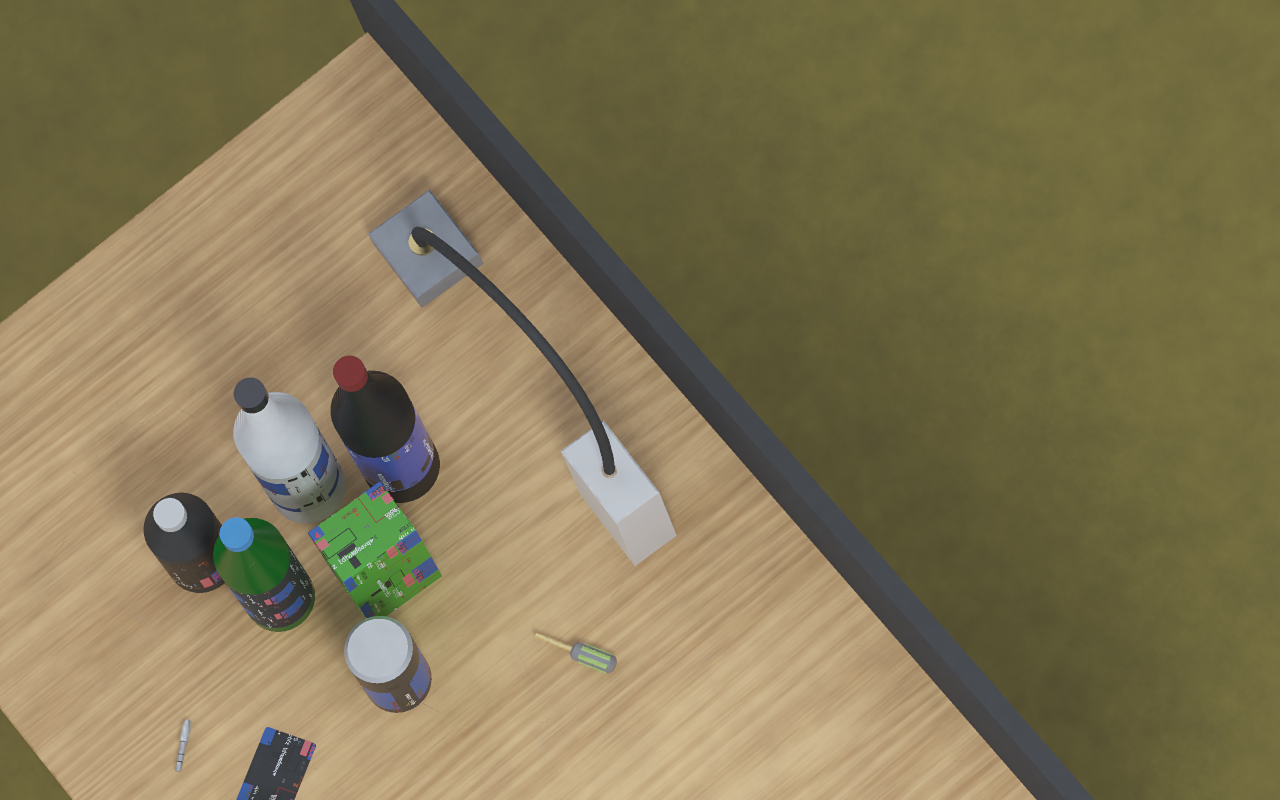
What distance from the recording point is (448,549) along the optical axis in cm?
501.7

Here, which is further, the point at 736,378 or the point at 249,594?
the point at 736,378

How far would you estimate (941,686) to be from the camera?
489.1 centimetres

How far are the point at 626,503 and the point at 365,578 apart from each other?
0.260 metres

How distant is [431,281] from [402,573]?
1.034 ft

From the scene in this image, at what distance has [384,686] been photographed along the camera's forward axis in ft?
15.990

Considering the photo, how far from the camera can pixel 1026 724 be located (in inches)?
185.68

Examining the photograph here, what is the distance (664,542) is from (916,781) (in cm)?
34.2

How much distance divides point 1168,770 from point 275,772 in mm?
1181

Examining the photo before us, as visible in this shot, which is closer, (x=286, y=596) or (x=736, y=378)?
(x=286, y=596)

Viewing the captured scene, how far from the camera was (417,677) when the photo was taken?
16.113 ft

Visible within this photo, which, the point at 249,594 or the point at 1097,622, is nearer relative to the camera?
the point at 249,594

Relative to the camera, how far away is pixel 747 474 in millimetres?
5004

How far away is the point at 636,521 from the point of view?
488.1 centimetres

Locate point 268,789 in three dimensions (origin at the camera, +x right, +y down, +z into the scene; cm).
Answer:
(-35.9, 37.6, 496.4)

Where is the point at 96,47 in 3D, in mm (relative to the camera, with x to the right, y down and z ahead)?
(-647, -419, 6110)

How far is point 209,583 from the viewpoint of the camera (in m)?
5.011
